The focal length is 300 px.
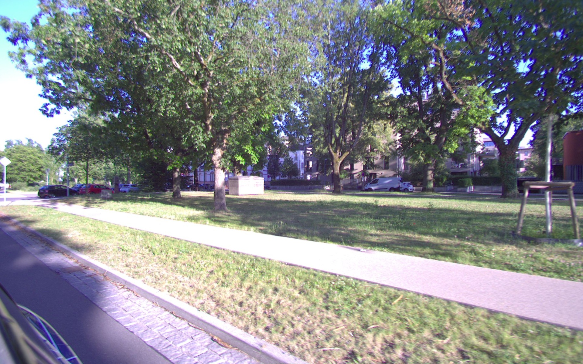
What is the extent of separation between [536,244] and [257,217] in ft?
24.0

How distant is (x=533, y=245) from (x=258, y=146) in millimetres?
26218

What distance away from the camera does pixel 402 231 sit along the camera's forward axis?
23.0ft

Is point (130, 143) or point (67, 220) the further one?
point (130, 143)

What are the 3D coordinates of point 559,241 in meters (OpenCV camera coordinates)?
(4.94, 1.07, 5.49)

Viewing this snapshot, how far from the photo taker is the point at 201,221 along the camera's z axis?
10.4 metres

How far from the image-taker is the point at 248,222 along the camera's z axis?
9.47 m

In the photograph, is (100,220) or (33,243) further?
(100,220)

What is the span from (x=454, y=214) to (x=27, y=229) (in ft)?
47.8

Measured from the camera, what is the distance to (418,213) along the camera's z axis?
36.5 ft

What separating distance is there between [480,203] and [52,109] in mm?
24767

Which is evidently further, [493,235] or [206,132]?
[206,132]

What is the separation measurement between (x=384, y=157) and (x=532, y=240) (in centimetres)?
4688

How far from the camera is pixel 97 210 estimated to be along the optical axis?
49.9 ft

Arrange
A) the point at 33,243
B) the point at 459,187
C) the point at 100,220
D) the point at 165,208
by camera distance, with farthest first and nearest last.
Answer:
the point at 459,187
the point at 165,208
the point at 100,220
the point at 33,243

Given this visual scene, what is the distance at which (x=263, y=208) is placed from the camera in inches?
562

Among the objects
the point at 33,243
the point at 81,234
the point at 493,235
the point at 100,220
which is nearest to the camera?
the point at 493,235

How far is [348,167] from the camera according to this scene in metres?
58.5

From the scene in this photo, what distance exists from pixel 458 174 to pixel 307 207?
41.8 m

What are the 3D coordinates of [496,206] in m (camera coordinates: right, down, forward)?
(9.01, 1.07, 13.05)

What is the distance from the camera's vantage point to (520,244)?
18.1 ft

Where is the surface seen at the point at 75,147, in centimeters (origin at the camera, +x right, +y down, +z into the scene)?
(-1725, -268, 2470)

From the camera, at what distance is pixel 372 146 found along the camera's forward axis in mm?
47824
